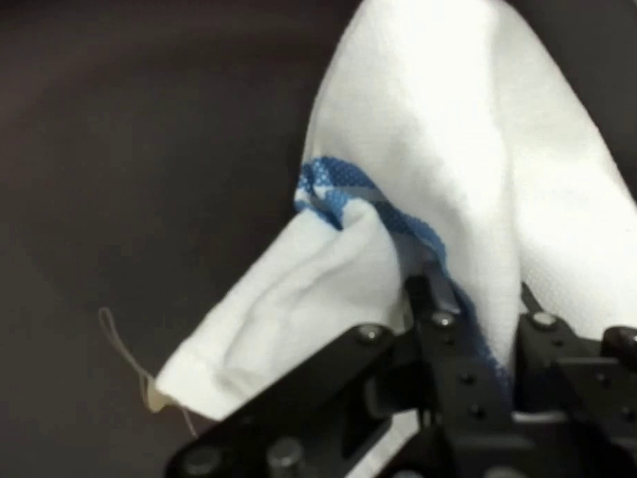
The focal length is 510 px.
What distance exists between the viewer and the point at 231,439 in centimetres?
8.8

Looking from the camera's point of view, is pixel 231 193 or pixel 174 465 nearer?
pixel 174 465

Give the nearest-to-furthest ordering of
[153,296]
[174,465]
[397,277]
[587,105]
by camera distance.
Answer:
[174,465] < [587,105] < [397,277] < [153,296]

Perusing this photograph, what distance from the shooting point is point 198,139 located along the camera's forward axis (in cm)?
16.9

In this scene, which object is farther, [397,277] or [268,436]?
[397,277]

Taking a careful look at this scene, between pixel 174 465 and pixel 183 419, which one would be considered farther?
pixel 183 419

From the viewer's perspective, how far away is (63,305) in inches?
7.23

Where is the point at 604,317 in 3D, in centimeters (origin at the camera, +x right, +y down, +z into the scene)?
(8.5, 2.4, 14.5)

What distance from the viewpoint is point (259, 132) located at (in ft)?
0.551

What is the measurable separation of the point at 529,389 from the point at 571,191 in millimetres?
64

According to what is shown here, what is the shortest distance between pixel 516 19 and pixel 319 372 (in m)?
0.109

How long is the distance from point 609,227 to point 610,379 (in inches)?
2.64

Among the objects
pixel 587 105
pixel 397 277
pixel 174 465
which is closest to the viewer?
pixel 174 465

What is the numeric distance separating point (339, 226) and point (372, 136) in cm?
3.5

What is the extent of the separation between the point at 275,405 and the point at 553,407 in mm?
58

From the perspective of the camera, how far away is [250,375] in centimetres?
16.7

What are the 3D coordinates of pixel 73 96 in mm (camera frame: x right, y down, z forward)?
(-74, -44, 165)

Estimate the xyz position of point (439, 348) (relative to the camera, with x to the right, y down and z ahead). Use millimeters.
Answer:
(27, 25, 113)

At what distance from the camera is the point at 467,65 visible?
0.449 feet

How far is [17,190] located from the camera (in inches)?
6.83

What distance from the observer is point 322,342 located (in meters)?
0.165

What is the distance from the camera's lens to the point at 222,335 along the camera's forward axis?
17.5 cm

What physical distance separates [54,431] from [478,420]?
169 mm
